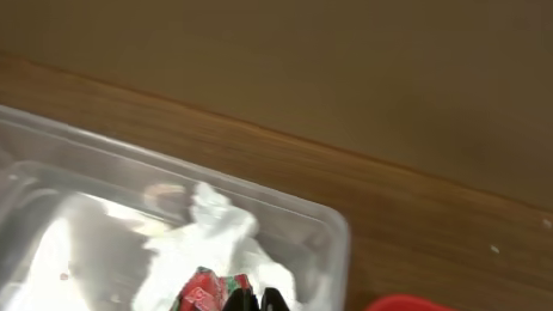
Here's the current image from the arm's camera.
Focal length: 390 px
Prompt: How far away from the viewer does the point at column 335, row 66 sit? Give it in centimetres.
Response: approximately 36.1 centimetres

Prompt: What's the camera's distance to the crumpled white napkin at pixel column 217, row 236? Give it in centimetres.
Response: approximately 31.4 centimetres

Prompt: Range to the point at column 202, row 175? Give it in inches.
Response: approximately 11.8 inches

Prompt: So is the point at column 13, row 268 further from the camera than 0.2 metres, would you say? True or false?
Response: true

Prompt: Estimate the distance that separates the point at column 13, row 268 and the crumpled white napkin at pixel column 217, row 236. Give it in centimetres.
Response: approximately 19.1 centimetres

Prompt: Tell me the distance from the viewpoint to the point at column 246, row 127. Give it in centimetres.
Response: approximately 45.2 centimetres

